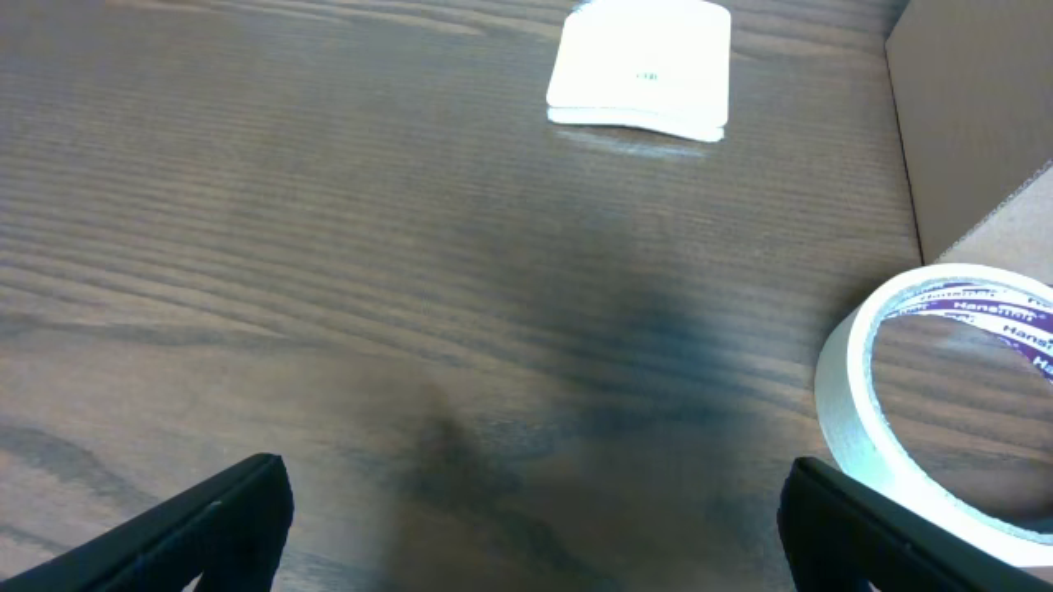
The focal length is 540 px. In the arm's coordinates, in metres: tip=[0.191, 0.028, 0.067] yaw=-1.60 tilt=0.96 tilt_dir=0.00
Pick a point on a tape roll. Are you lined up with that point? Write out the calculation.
Tape roll: pixel (984, 296)
Going straight down, the gripper lands at: (534, 530)
Error right in the picture ≈ 0.152 m
Error up in the picture ≈ 0.070 m
Picture right, in the arm's axes = (cos(yaw), sin(yaw)) = (cos(-1.60), sin(-1.60)) = (-0.029, -1.000)
Picture up, in the arm's axes = (-sin(yaw), cos(yaw)) = (1.000, -0.029)
Move = error right × picture right + error up × picture up = 0.152 × (-0.029, -1.000) + 0.070 × (1.000, -0.029) = (0.066, -0.154) m
New position = tip + move = (0.191, 0.028) + (0.066, -0.154) = (0.257, -0.126) m
Length of the move = √(0.066² + (-0.154)²) = 0.168 m
Lined up (within 0.02 m)? 0.168 ≥ 0.02, so no
